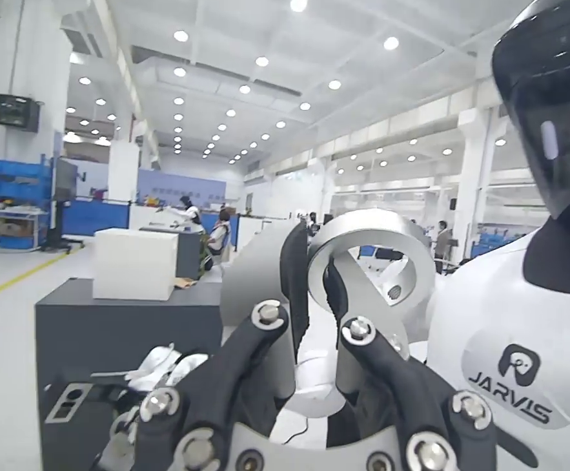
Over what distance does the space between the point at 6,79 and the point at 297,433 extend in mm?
6578

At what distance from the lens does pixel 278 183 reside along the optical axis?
727.3 centimetres

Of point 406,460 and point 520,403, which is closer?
point 406,460

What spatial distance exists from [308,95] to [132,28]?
11.576 feet

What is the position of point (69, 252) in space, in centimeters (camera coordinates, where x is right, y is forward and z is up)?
(-405.7, 603.5, -31.6)

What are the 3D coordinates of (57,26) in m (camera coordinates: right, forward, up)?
(-3.678, 5.141, 3.377)

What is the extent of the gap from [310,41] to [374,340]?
20.158ft

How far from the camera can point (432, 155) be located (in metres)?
6.799

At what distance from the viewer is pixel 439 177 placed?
680.0cm

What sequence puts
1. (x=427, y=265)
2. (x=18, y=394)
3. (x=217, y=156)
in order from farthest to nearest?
(x=217, y=156), (x=18, y=394), (x=427, y=265)

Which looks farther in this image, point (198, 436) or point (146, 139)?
point (146, 139)

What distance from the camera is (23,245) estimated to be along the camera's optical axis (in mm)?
5955

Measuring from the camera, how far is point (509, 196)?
5417 millimetres

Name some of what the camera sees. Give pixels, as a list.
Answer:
- big metal ring (365, 227)

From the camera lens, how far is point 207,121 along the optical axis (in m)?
7.630

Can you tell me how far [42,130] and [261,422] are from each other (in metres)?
6.998

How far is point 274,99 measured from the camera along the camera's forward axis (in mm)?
7277

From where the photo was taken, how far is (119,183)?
23.045 ft
